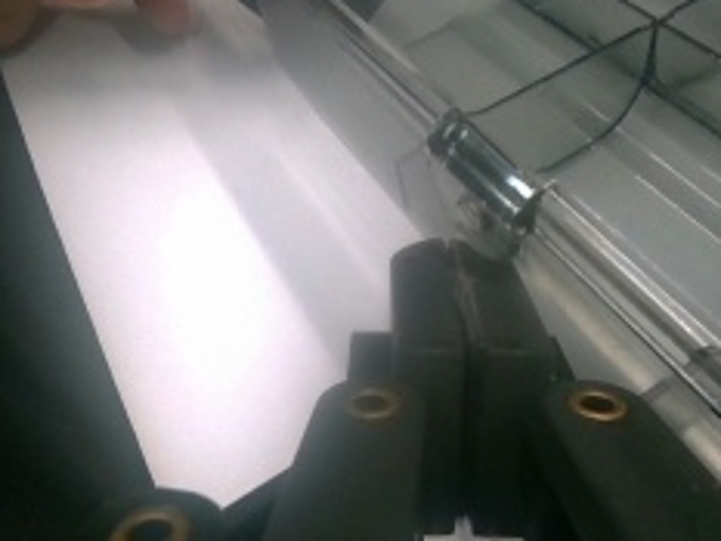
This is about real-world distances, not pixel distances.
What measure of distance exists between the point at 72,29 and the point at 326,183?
117 mm

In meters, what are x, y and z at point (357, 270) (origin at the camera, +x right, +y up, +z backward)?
(0.000, 0.000, -0.139)

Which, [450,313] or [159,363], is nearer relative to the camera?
[450,313]

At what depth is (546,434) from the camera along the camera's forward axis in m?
0.067

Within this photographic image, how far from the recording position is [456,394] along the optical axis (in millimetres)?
77

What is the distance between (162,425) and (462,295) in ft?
0.222

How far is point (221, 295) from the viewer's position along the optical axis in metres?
0.141

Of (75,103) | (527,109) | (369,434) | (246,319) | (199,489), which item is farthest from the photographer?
(75,103)

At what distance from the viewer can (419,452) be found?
64 mm

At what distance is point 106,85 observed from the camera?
19.5 centimetres

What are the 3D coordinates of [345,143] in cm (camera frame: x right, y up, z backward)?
(-0.3, 3.0, -16.0)

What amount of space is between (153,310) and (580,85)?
0.110m

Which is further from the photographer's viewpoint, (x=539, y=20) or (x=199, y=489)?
(x=539, y=20)

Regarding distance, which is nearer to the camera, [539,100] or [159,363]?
[159,363]

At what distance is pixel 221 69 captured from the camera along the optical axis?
18.9 centimetres

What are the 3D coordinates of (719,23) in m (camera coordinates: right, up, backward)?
(0.083, 0.057, -0.152)

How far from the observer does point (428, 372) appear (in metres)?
0.077

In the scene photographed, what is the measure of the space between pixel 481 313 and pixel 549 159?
76mm

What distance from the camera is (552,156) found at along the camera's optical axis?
14.6cm

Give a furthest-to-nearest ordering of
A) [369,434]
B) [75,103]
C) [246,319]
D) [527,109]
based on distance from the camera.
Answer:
1. [75,103]
2. [527,109]
3. [246,319]
4. [369,434]

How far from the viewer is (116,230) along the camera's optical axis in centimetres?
15.9

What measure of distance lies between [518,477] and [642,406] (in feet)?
0.052
